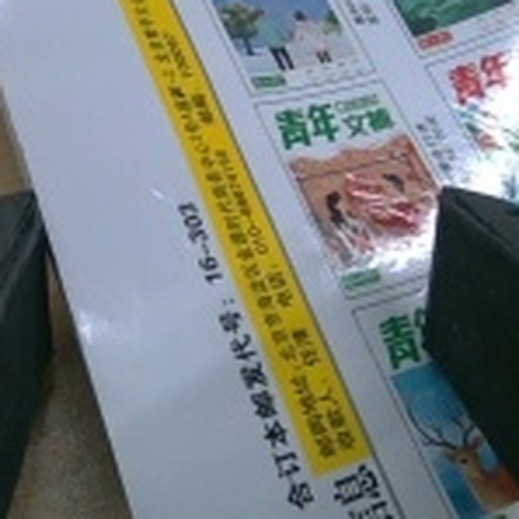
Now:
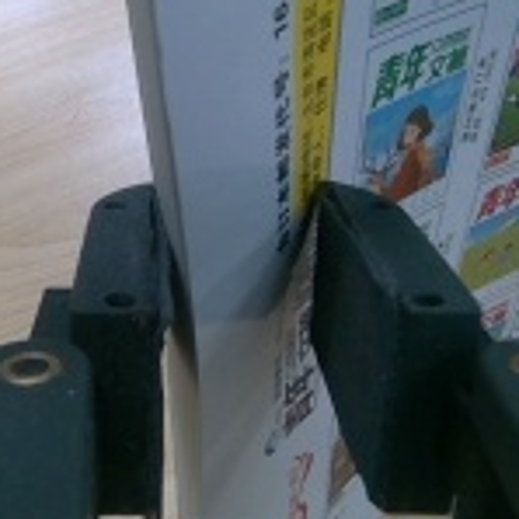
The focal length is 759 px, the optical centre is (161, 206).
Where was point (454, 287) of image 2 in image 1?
on the gripper
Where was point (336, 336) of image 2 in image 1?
on the gripper
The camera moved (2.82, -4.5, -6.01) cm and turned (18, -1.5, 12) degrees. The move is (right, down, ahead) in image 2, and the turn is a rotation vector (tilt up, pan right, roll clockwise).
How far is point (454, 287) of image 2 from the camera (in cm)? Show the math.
Match in image 1: it moves with the camera, so can't triangulate
Depth by eye ≈ 7.6 cm
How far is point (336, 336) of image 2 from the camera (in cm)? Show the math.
Match in image 1: it moves with the camera, so can't triangulate
Depth by eye ≈ 9.0 cm
